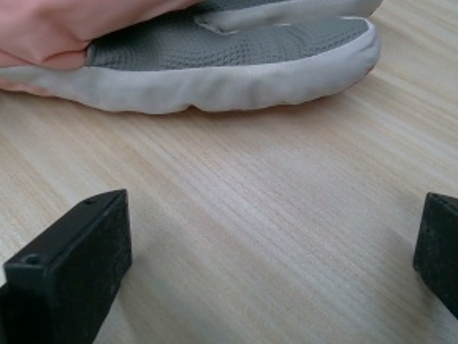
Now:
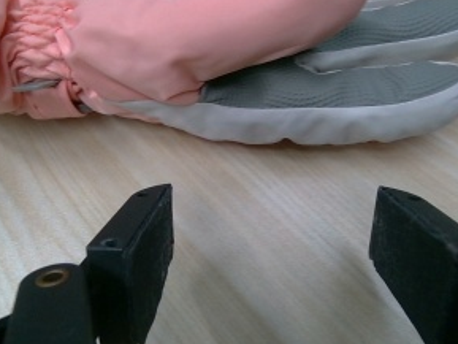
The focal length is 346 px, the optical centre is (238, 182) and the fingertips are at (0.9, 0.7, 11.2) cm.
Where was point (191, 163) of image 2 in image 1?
[90, 139]
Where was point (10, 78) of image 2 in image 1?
out of view
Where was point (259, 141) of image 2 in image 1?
[161, 110]
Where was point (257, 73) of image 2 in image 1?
[152, 33]
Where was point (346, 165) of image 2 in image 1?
[259, 133]
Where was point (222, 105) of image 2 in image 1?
[114, 69]
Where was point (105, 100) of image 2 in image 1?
out of view
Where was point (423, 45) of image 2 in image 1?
[330, 1]
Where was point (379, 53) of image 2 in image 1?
[286, 10]
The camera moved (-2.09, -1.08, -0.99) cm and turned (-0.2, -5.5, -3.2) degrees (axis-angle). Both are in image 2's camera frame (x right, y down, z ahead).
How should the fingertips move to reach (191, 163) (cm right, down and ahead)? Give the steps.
In image 1: (90, 139)
Lens distortion: small
Without the rotation = (90, 139) rotated by (0.2, 5.5, 3.2) degrees = (130, 132)
Shift in x = 130 - 191 = -61 px
Pixels from centre = 130 - 238 = -108 px
Depth = (focal length * move right - pixels from centre * move ahead) / shift = (346 * (-2.09) - (-108) * (-0.99)) / (-61) = (-723.14 - 106.92) / (-61) = -830.06 / (-61) = 13.6 cm
Right of the camera = (x - centre x) * depth / focal length = (191 - 238) * 13.6 / 346 = -1.8 cm
Down from the camera = (y - centre y) * depth / focal length = (163 - 182) * 13.6 / 346 = -0.7 cm
From the fingertips = (right, down, depth) - fingertips = (-1.8, -0.7, 13.6) - (0.9, 0.7, 11.2) = (-2.7, -1.4, 2.4) cm
Between the fingers? no
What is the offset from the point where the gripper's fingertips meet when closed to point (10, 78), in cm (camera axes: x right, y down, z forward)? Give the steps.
In image 1: out of view, so can't triangulate
Depth ~ 11.9 cm
Right of the camera = (x - centre x) * depth / focal length = (10 - 238) * 11.9 / 346 = -7.8 cm
Down from the camera = (y - centre y) * depth / focal length = (78 - 182) * 11.9 / 346 = -3.6 cm
From the fingertips = (right, down, depth) - fingertips = (-7.8, -3.6, 11.9) - (0.9, 0.7, 11.2) = (-8.7, -4.3, 0.7) cm
Between the fingers? no
